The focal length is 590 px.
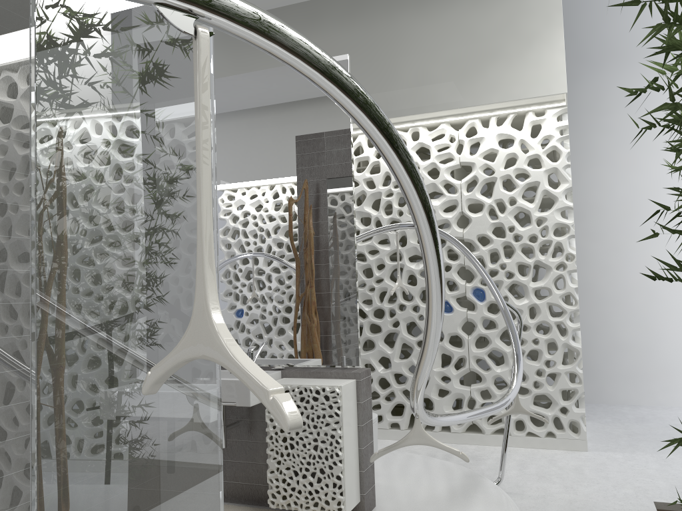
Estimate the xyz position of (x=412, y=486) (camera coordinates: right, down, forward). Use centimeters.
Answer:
(49, 157, 401)

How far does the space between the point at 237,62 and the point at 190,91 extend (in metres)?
4.48

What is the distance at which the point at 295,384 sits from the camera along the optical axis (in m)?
3.41

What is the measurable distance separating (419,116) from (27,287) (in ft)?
15.8

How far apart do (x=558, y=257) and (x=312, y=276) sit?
2.71 meters

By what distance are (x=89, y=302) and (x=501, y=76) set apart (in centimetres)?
456

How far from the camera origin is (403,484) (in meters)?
4.06

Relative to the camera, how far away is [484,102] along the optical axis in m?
5.28

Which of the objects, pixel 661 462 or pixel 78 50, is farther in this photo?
pixel 661 462

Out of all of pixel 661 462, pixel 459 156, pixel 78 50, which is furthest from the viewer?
pixel 459 156

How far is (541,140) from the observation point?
549cm

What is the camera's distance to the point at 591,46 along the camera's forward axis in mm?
7477

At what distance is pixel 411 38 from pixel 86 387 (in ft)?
15.9

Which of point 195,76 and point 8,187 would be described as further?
point 8,187

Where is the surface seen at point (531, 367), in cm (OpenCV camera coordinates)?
(175, 103, 541)

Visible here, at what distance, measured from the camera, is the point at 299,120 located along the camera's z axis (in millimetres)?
3878

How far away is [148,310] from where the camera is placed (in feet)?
5.86

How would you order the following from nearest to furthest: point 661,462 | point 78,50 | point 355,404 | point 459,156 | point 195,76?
point 195,76, point 78,50, point 355,404, point 661,462, point 459,156

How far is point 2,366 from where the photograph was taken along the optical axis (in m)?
1.44

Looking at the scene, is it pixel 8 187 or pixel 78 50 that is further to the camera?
pixel 78 50

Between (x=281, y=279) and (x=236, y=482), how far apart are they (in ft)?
4.36

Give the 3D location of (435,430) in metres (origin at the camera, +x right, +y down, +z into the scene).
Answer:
(0.91, 1.69, 5.71)

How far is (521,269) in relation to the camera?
21.6 feet
